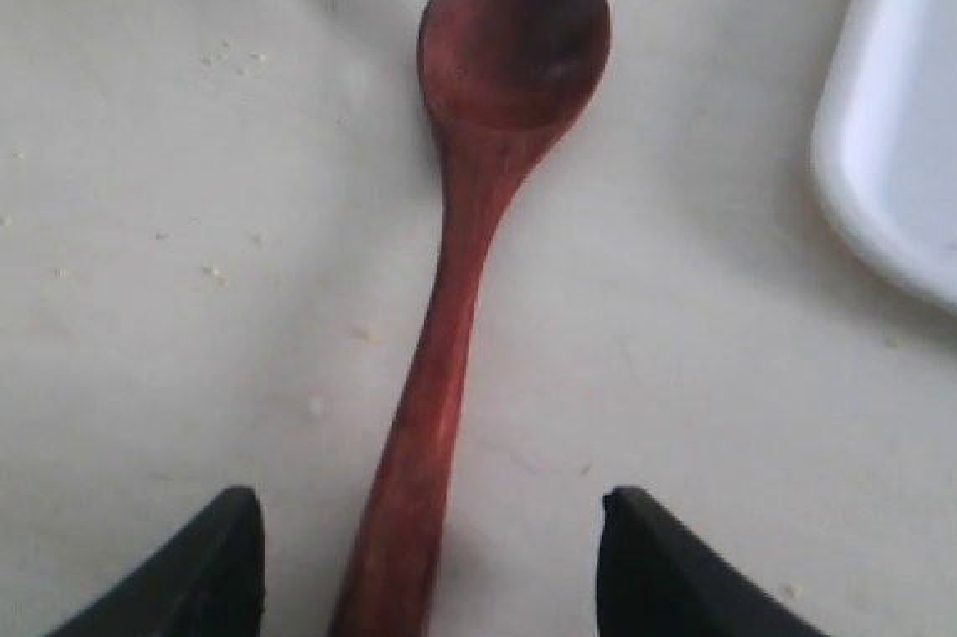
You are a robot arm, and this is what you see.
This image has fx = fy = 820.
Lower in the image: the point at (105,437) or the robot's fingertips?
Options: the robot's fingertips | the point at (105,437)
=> the robot's fingertips
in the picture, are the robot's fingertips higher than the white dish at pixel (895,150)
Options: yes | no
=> no
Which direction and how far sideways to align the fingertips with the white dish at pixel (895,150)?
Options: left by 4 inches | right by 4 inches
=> right by 4 inches
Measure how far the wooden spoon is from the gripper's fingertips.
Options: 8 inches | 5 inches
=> 5 inches
